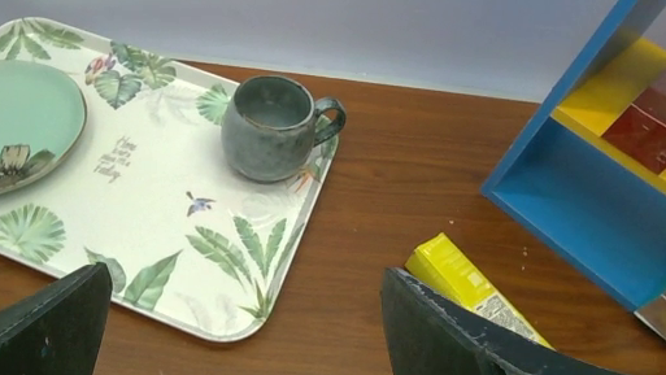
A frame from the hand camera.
The estimated width of the grey-green mug is 0.09 m.
The depth of the floral tray is 0.49 m.
